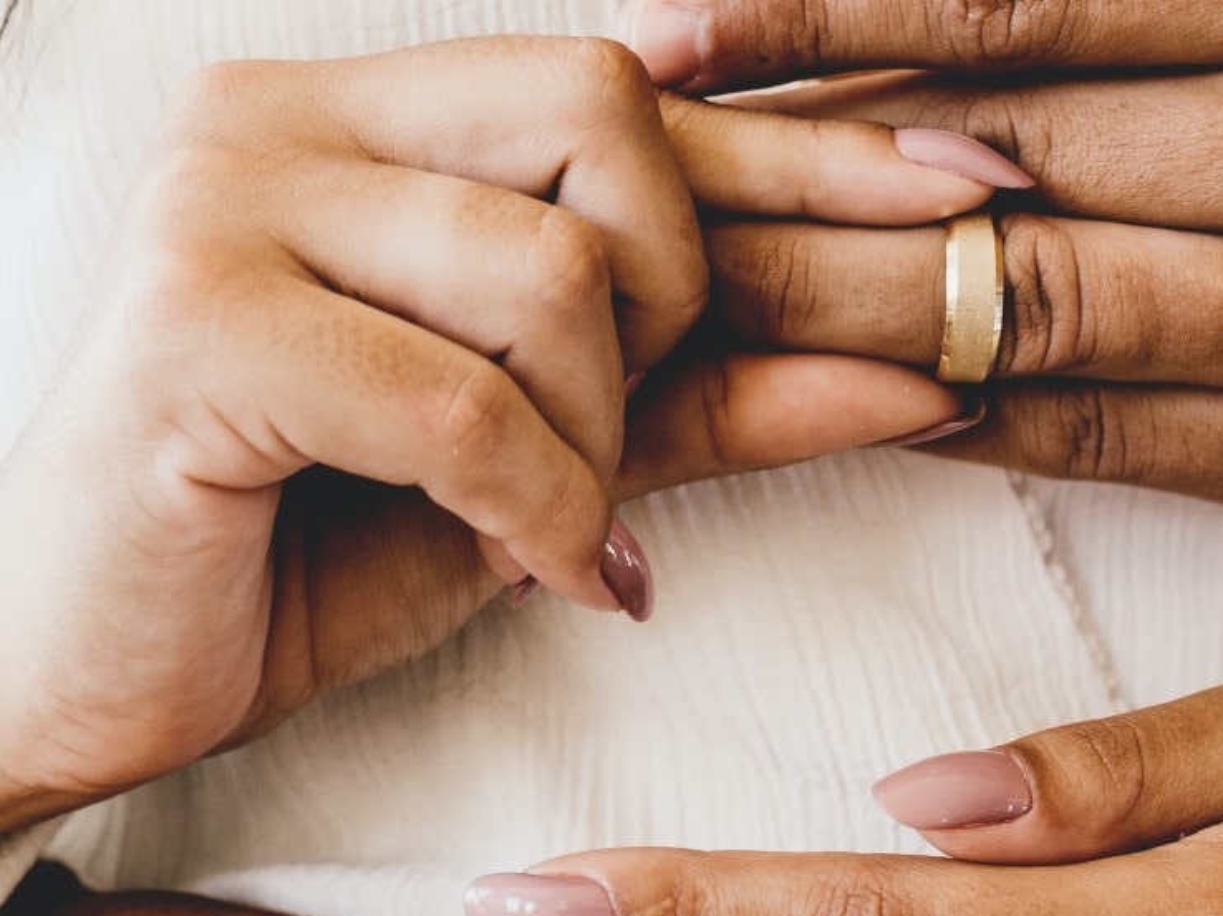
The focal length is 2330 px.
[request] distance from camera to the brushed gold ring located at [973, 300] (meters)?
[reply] 0.301 m
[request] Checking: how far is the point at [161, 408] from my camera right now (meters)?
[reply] 0.271 m
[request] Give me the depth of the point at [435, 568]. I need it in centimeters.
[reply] 31.8 cm
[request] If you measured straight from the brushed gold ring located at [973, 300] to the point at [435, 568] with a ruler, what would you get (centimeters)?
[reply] 8.1 cm
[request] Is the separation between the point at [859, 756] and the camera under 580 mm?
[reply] yes
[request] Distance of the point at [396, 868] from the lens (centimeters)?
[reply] 35.7 cm
